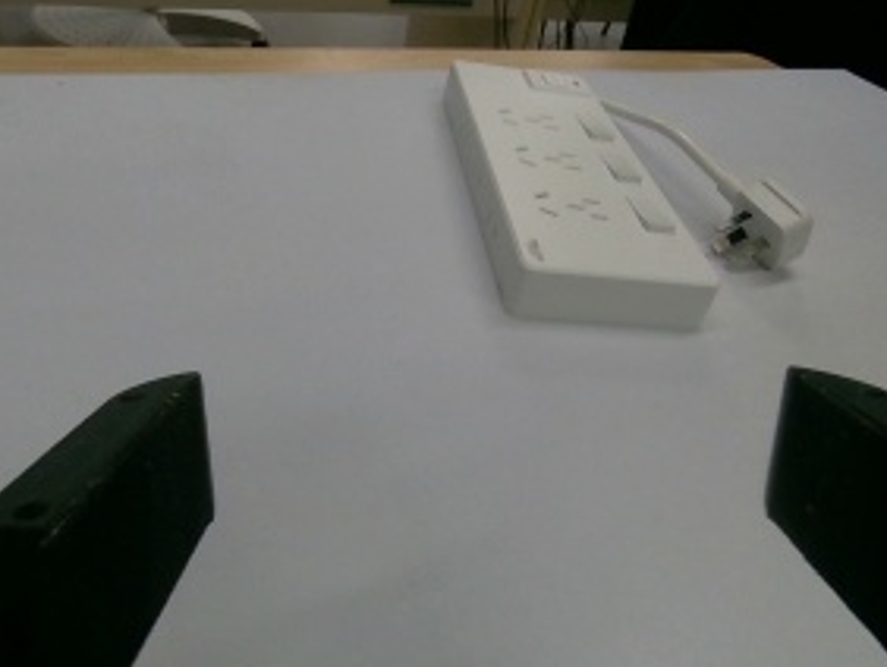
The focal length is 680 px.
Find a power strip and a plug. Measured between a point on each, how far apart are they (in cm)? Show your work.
Power strip: at (599, 262), depth ~ 26.8 cm
Plug: at (765, 234), depth ~ 32.2 cm
Gap in the image plane ~ 9.7 cm
Depth gap = 32.2 - 26.8 = 5.4 cm
Distance = sqrt(gap in the image plane**2 + depth gap**2) = sqrt(9.7**2 + 5.4**2) = 11.1 cm
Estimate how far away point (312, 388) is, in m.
0.224
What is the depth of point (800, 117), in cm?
52.6
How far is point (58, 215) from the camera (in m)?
0.270
